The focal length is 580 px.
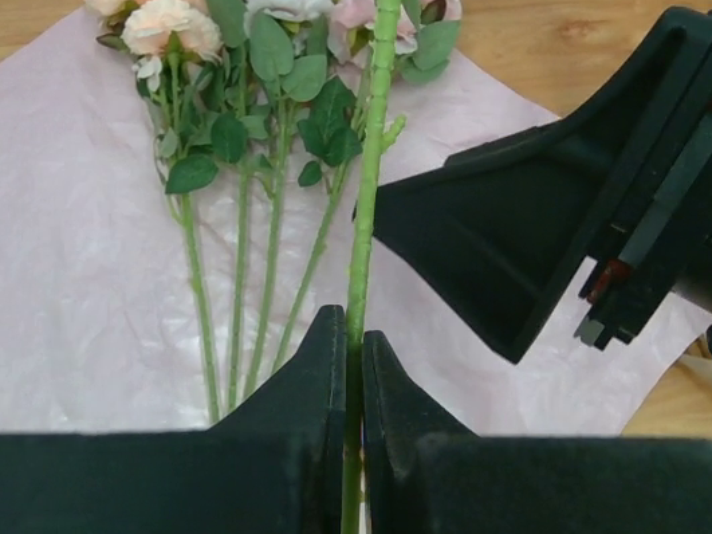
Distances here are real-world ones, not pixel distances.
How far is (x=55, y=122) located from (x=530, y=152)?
16.24 inches

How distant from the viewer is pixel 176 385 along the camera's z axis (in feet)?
1.301

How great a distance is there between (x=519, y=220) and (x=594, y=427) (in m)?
0.303

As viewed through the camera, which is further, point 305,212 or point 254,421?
point 305,212

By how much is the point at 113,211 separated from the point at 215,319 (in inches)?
4.50

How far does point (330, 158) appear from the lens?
451mm

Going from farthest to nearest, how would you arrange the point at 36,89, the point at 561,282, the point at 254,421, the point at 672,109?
the point at 36,89
the point at 561,282
the point at 672,109
the point at 254,421

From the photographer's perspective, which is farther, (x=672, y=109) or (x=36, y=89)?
(x=36, y=89)

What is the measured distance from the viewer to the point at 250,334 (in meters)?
0.413

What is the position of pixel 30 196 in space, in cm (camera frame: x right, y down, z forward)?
(-24.1, -5.2, 42.9)

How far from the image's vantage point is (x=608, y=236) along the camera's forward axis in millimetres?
157

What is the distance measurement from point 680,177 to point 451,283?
0.073 m

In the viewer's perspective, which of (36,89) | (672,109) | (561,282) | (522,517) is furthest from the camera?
(36,89)

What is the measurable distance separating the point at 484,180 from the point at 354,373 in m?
0.086

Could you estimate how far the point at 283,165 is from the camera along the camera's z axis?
434 mm

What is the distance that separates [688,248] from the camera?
15.0 cm

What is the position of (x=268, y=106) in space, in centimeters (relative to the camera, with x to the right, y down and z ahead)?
(-6.6, -12.2, 44.1)

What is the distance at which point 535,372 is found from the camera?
422 millimetres

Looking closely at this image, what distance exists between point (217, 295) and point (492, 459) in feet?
1.319

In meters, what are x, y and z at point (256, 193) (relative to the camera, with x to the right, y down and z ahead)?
(-0.076, -0.056, 0.447)

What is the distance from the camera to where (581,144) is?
14.8 centimetres

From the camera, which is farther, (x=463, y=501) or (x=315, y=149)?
(x=315, y=149)

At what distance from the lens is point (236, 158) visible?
0.429 m
